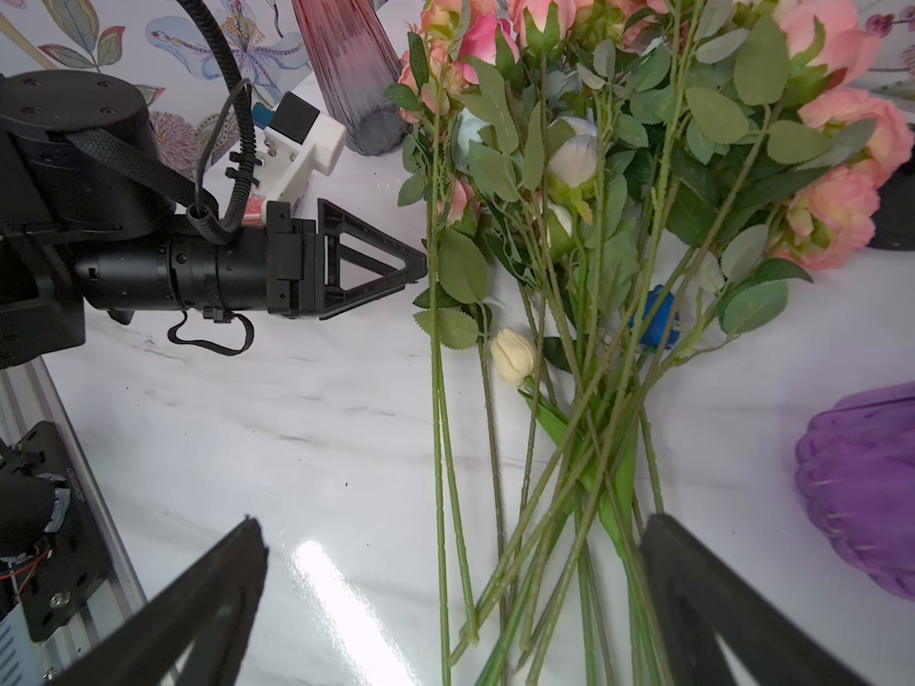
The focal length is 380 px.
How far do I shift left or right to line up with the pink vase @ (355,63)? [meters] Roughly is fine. 0.10 m to the left.
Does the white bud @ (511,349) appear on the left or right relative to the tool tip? Right.
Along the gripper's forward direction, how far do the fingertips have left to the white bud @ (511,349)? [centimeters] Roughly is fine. About 19 cm.
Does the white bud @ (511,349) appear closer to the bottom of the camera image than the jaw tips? No.
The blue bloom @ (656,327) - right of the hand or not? Yes.
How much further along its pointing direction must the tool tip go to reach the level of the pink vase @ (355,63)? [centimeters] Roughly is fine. About 40 cm.
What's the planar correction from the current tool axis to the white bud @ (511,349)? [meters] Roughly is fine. 0.04 m to the right / 0.06 m down.
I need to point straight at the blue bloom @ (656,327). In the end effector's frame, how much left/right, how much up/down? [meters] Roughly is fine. 0.15 m to the right / 0.04 m down.
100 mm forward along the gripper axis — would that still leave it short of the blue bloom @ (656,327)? Yes.
